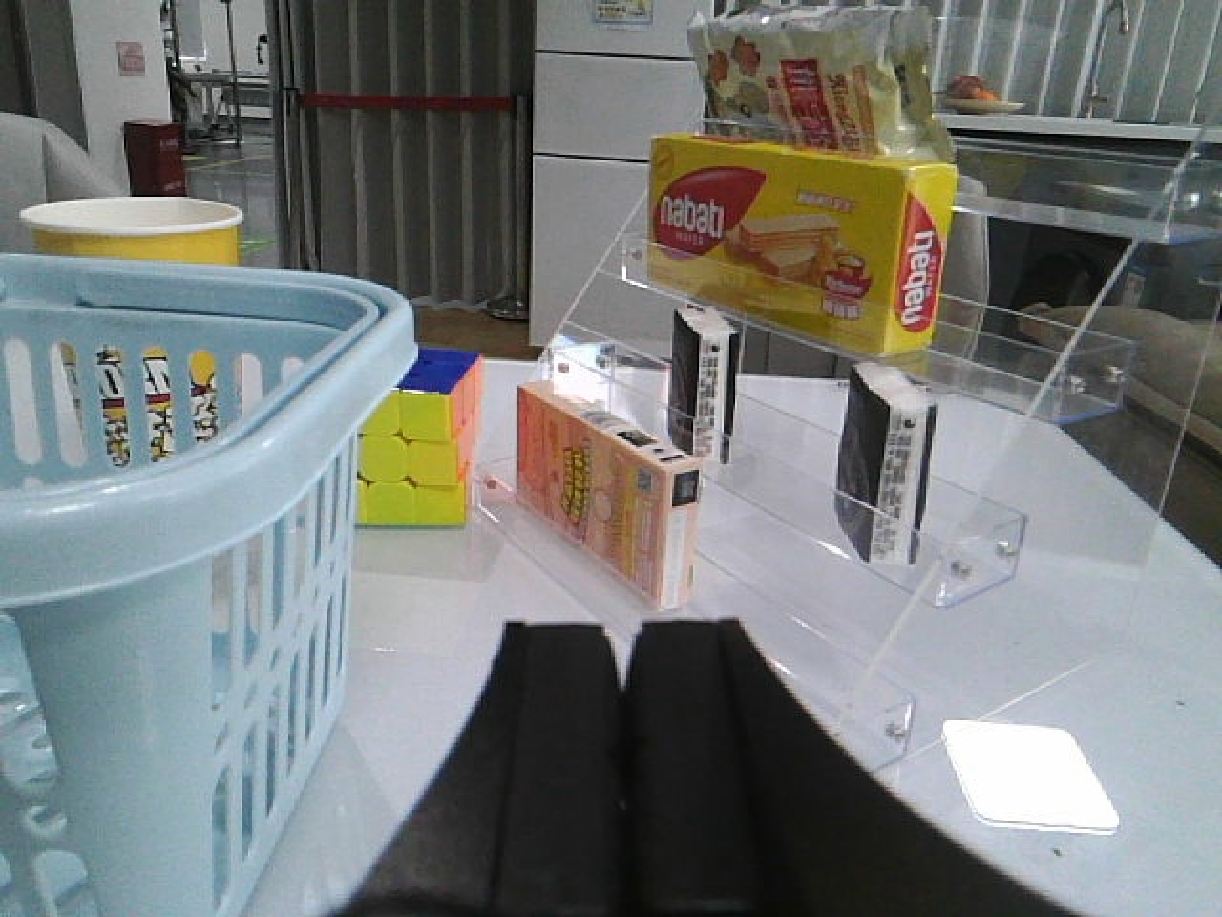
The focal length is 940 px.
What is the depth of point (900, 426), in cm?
38.4
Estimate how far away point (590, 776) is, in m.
0.09
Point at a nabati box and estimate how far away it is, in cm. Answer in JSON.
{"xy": [804, 230], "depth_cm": 48.4}
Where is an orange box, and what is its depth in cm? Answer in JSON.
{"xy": [600, 486], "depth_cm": 52.1}
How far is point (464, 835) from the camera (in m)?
0.08
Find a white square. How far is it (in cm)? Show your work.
Pixel: (1028, 776)
Endpoints: (954, 770), (1100, 783)
Apparent size = sqrt((1100 - 954)**2 + (783 - 770)**2) = 147 px
True size ~ 6.1 cm
Distance from the camera = focal length * true size / apparent size = 940 * 6.1 / 147 = 39.0 cm
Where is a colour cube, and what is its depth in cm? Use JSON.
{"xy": [421, 442], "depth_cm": 56.0}
